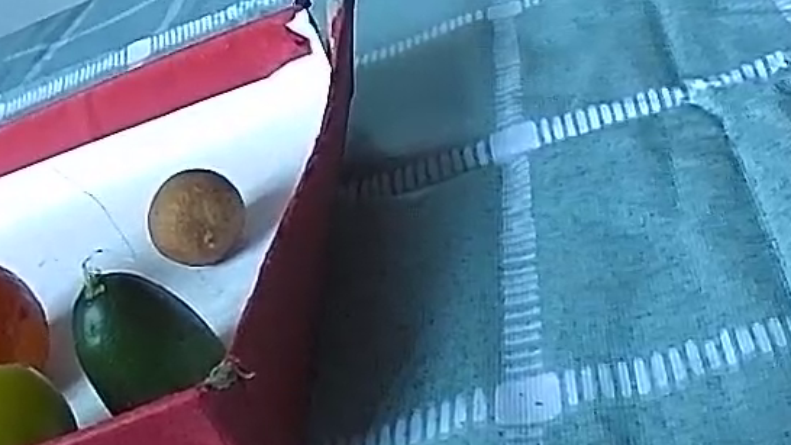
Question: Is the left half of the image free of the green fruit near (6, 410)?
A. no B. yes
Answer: A. no

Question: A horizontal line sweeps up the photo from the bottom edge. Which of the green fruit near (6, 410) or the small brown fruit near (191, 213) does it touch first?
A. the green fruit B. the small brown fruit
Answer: A. the green fruit

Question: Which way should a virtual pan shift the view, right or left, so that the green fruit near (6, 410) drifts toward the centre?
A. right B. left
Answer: B. left

